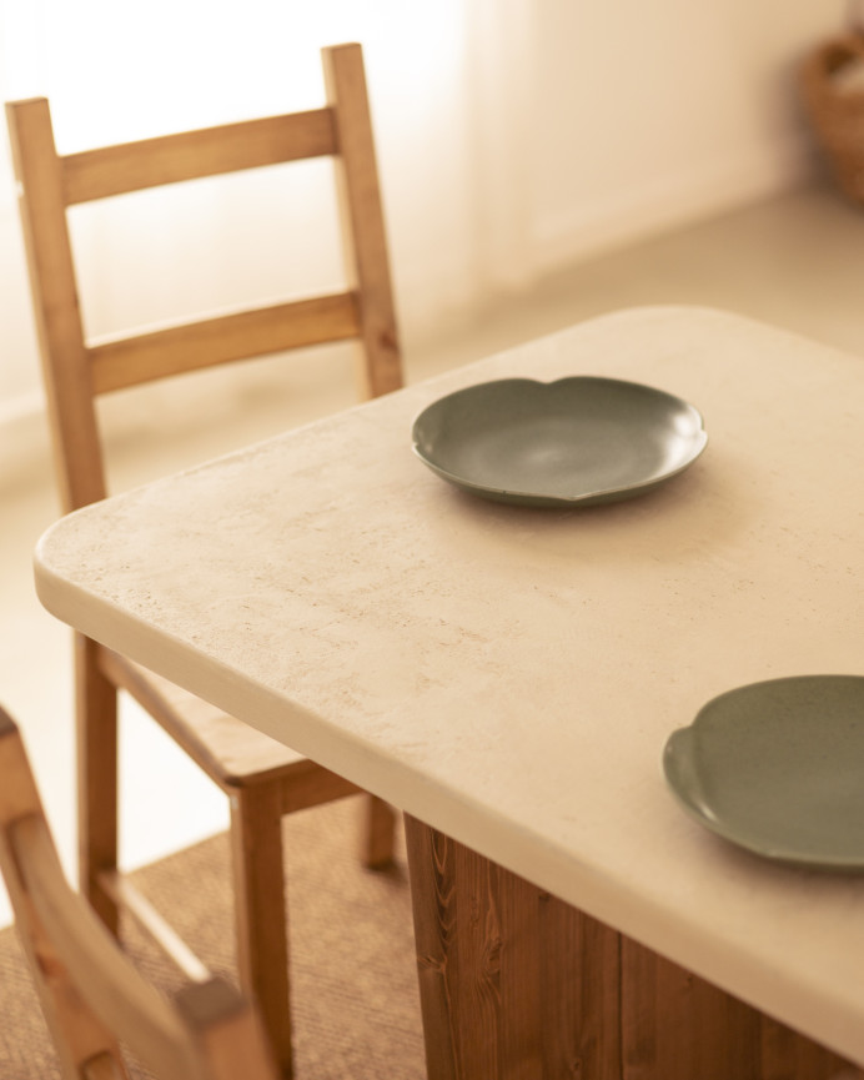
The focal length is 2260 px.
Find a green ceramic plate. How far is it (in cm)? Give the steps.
Pixel: (559, 438)
Endpoints: (415, 441), (707, 438)
Span in the image = √((707 − 415)² + (441 − 438)²) = 292 px
Actual span ≈ 29.4 cm
Distance from the camera = focal length × actual span / span in the image = 2260 × 29.4 / 292 = 227.5 cm
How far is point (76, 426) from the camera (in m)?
2.546
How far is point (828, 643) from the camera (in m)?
1.953
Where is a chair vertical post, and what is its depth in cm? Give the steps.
Pixel: (363, 215)
Endpoints: (341, 45), (386, 392)
Span in the image = √((386 − 341)² + (392 − 45)²) = 350 px
Actual span ≈ 41.2 cm
Distance from the camera = focal length × actual span / span in the image = 2260 × 41.2 / 350 = 266.0 cm
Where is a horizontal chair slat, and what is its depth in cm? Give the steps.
Pixel: (196, 155)
Endpoints: (64, 180), (333, 130)
Span in the image = √((333 − 64)² + (180 − 130)²) = 274 px
Actual span ≈ 31.8 cm
Distance from the camera = focal length × actual span / span in the image = 2260 × 31.8 / 274 = 262.3 cm
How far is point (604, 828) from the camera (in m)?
1.783
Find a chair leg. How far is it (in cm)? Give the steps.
Pixel: (95, 777)
Endpoints: (88, 639), (115, 934)
Span in the image = √((115 − 88)² + (934 − 639)²) = 296 px
Actual span ≈ 34.7 cm
Distance from the camera = focal length × actual span / span in the image = 2260 × 34.7 / 296 = 264.9 cm
